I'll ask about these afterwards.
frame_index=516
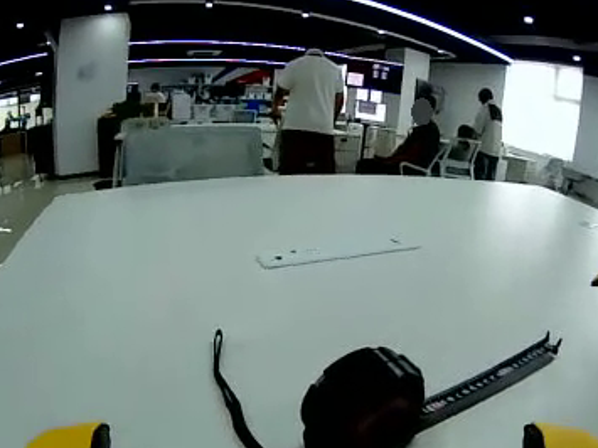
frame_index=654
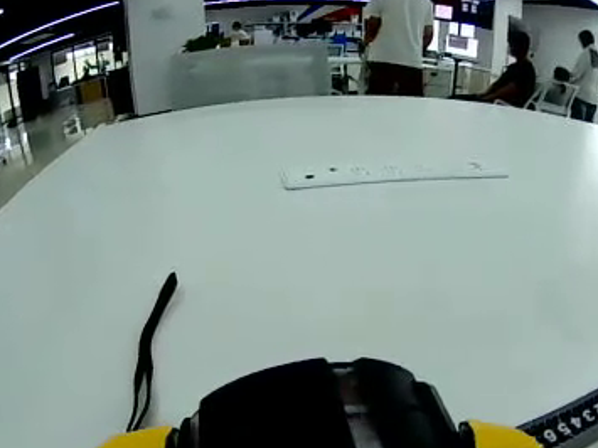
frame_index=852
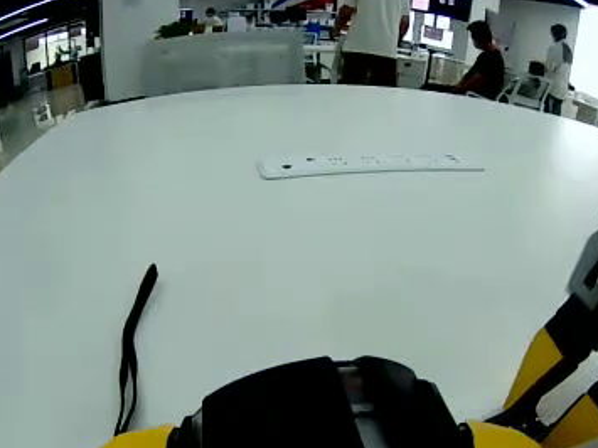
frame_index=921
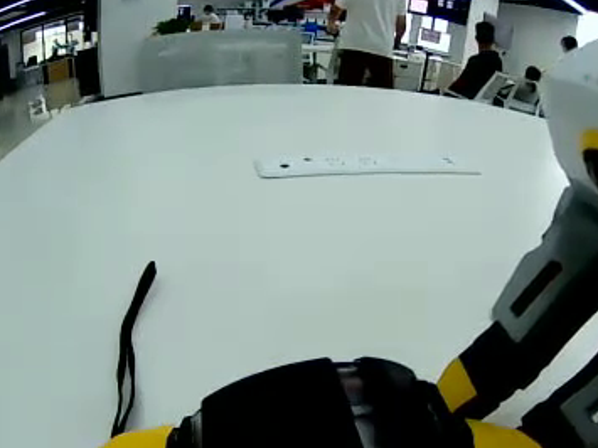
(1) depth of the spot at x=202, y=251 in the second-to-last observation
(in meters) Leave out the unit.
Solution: 0.258
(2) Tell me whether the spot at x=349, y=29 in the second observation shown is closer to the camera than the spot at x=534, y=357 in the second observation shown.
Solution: nope
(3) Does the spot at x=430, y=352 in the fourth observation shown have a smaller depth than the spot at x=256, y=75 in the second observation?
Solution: yep
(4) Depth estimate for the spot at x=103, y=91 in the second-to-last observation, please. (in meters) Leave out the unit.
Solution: 4.896
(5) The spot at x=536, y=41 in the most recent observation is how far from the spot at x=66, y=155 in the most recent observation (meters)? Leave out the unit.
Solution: 7.125
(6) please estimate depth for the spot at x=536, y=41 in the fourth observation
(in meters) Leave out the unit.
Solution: 4.778
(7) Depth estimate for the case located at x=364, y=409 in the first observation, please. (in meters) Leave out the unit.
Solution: 0.182
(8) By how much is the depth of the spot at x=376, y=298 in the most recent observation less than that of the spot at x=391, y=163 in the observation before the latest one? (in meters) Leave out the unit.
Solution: 0.200
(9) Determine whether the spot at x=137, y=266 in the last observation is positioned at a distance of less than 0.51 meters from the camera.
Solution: yep
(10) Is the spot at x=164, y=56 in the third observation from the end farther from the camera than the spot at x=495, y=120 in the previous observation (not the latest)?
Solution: yep
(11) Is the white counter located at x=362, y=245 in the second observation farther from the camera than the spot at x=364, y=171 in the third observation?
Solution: nope
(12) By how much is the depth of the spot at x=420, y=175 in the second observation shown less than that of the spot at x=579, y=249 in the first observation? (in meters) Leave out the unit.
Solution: 0.280
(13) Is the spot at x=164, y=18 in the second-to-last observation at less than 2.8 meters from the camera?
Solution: nope
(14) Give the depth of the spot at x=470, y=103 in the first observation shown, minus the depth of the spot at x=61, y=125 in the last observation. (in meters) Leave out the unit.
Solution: 5.595
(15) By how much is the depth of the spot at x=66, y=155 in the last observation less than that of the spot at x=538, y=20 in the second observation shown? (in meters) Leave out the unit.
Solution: 4.360
